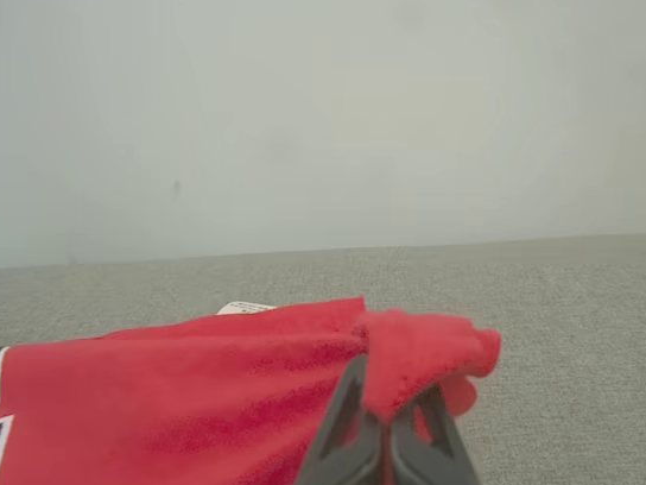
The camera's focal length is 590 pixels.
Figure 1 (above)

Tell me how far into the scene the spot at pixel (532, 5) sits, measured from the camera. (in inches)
~18.5in
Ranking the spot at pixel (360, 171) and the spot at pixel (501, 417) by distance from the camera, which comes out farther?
the spot at pixel (360, 171)
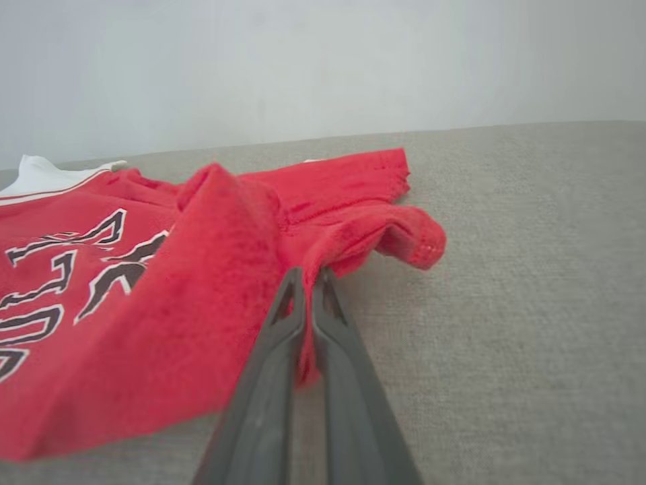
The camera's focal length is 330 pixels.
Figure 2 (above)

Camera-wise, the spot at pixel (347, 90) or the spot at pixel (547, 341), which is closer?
the spot at pixel (547, 341)
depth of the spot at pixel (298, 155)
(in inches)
~12.9in
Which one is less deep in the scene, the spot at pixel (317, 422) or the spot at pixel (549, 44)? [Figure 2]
the spot at pixel (317, 422)
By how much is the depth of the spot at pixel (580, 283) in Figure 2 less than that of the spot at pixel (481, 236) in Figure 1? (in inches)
15.3in
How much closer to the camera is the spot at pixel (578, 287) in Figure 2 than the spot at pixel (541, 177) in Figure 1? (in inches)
14.2in
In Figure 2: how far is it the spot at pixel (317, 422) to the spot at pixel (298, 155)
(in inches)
~10.0in
